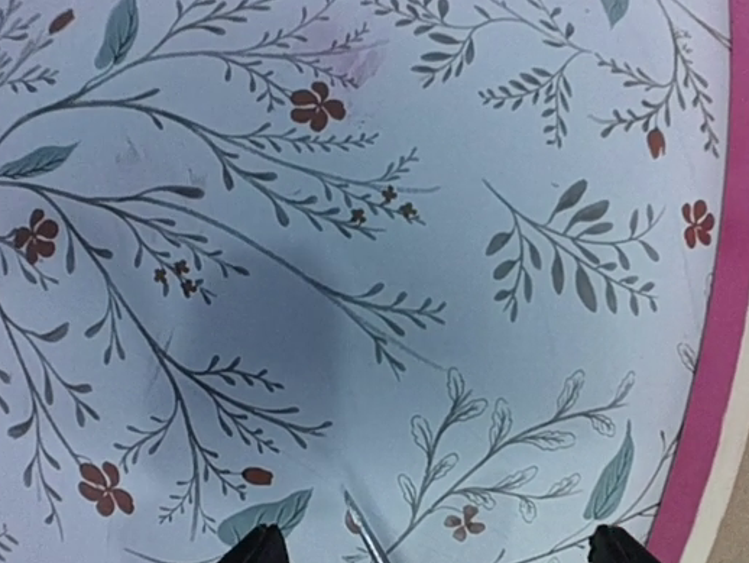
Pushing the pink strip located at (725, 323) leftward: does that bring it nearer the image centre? yes
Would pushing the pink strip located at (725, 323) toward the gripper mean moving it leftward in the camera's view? yes
